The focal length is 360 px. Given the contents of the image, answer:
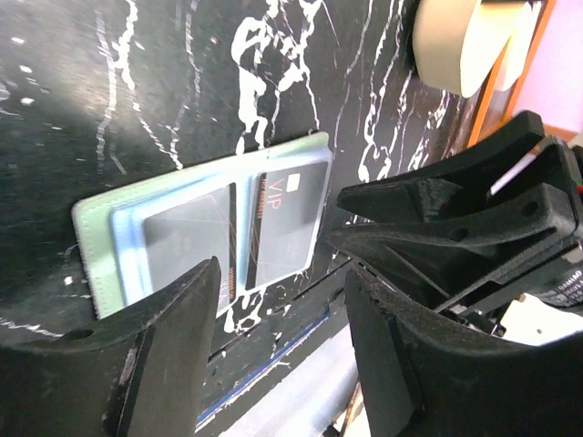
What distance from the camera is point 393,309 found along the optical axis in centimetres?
9.1

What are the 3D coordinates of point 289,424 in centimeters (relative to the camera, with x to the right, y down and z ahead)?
(0.6, 29.3, 50.9)

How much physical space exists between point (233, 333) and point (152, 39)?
20.6 centimetres

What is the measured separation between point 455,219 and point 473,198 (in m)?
0.046

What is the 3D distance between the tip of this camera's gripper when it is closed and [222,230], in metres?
0.054

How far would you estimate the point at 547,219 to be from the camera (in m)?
0.144

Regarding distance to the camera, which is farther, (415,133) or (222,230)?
(415,133)

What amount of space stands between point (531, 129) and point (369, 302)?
14.4cm

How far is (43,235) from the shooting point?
0.425 feet

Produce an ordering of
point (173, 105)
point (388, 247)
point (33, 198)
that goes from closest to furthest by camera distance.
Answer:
point (33, 198) → point (173, 105) → point (388, 247)

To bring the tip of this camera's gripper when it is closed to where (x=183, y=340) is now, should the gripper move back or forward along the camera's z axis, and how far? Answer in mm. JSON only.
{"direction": "back", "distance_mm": 51}

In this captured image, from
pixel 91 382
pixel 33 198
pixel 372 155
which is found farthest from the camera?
pixel 372 155

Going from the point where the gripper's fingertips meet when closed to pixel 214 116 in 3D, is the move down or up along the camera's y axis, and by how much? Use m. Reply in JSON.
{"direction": "up", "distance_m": 0.067}

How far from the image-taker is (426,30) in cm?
25.2

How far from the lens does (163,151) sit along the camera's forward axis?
0.153 m

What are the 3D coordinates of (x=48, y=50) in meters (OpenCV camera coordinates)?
(-0.071, -0.052, 0.107)

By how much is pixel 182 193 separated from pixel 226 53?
64 millimetres

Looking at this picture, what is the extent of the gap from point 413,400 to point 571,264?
140mm

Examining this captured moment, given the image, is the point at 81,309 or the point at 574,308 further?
the point at 574,308

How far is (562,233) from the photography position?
0.145m

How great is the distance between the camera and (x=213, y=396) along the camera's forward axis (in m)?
0.293

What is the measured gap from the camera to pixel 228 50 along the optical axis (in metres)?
0.154

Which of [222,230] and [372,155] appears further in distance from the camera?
[372,155]

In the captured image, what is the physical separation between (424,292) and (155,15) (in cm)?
19.8

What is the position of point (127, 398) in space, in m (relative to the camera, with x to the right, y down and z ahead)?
(-0.029, 0.033, 0.065)

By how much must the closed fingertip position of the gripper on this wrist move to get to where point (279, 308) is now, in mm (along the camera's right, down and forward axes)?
(-3, 56, 159)

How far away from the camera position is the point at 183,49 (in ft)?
0.455
